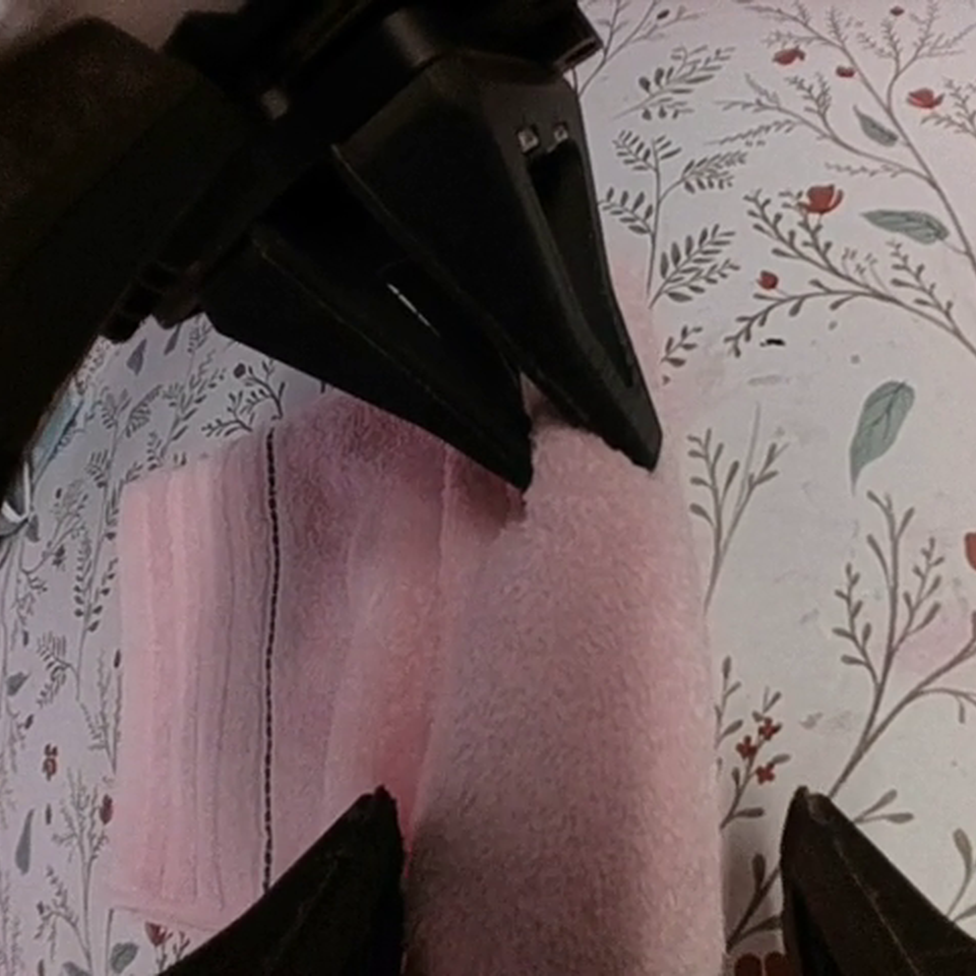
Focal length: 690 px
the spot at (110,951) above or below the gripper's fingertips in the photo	Below.
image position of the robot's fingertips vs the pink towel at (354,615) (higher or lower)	Lower.
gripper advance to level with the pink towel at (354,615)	7.2 cm.
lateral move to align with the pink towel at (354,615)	6.0 cm to the left.
